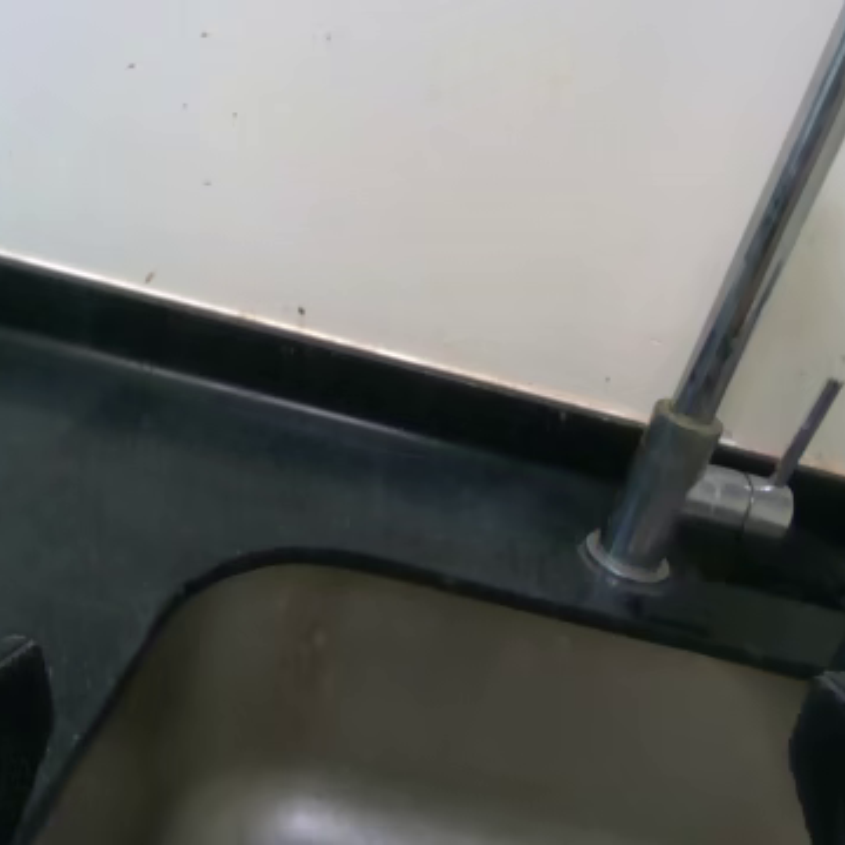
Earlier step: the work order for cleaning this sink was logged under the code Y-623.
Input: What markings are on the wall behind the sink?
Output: The wall has small dark specks scattered on it.
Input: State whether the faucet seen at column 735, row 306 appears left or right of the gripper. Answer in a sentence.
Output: Compared with the jaws, the faucet seen at column 735, row 306 is off to the right.
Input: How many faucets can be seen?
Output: One
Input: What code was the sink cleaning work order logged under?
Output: Y-623
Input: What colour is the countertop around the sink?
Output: The countertop is a dark, nearly black colour.
